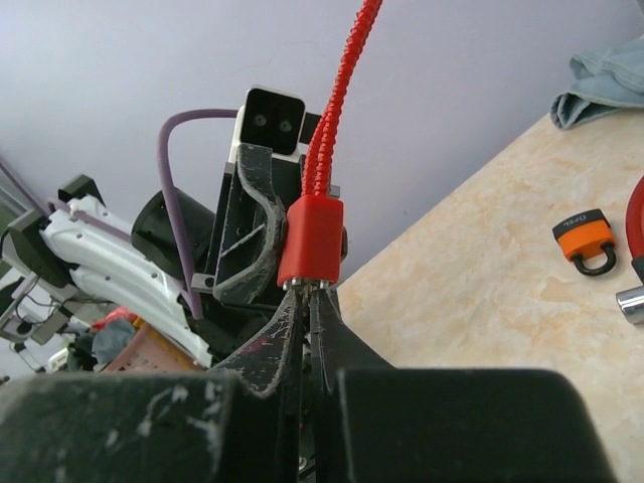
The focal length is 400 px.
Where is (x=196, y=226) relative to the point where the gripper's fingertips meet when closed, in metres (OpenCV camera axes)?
(-0.092, -0.034, 0.154)

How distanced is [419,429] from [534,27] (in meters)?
0.79

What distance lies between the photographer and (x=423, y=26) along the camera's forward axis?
0.63 metres

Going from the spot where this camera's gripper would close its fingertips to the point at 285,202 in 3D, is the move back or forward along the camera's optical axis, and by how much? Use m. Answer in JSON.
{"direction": "forward", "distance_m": 0.099}

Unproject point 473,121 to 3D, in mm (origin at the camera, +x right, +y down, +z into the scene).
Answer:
(266, -217, 688)

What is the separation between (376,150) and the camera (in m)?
0.70

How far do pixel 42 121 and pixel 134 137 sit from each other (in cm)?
15.0

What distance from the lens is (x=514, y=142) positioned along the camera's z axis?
0.64 meters

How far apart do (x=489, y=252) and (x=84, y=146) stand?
2.200 ft

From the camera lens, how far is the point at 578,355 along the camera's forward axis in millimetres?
310

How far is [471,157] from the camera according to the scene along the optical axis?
0.71 m

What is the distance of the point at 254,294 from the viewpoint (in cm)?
20.2

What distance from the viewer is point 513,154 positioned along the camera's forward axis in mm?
611

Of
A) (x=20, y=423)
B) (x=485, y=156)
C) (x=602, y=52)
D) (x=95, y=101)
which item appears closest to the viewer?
(x=20, y=423)

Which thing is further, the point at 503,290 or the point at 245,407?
the point at 503,290

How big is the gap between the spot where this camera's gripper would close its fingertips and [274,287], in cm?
6.8

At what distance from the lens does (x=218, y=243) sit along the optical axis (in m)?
0.24

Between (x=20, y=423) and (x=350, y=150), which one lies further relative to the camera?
(x=350, y=150)

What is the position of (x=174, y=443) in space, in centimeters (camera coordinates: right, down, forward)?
(-1.1, 1.5, 3.0)

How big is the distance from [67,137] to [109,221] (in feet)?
1.22

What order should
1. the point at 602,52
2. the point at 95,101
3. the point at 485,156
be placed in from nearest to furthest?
1. the point at 602,52
2. the point at 95,101
3. the point at 485,156

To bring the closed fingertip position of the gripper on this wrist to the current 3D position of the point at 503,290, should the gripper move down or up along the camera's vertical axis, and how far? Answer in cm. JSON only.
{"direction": "down", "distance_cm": 2.8}

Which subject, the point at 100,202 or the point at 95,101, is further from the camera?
the point at 95,101

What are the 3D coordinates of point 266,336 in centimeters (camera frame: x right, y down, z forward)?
(-1.4, 2.3, 9.8)

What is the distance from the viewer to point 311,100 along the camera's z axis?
2.175 feet

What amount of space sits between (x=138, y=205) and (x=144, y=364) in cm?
32.7

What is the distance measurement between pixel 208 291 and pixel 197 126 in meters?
0.52
